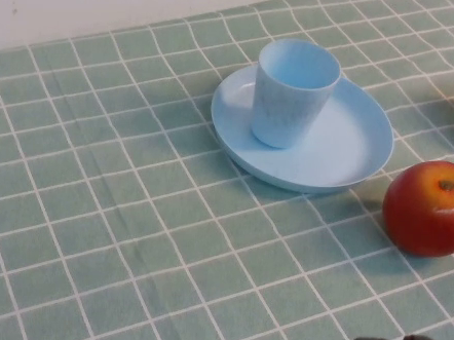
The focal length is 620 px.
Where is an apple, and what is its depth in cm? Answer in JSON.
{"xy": [432, 206], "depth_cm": 51.9}
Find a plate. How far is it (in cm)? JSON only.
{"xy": [344, 152], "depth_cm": 62.5}
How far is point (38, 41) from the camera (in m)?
0.70
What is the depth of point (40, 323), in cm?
48.5
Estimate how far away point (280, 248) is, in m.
0.55
